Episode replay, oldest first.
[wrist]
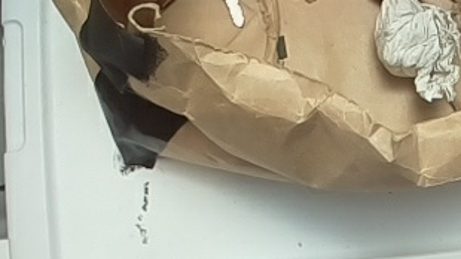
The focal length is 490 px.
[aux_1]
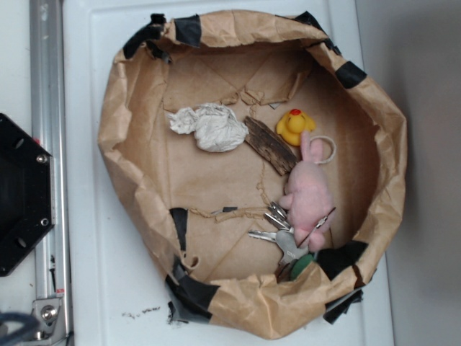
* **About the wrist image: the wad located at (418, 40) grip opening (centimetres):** 4.5
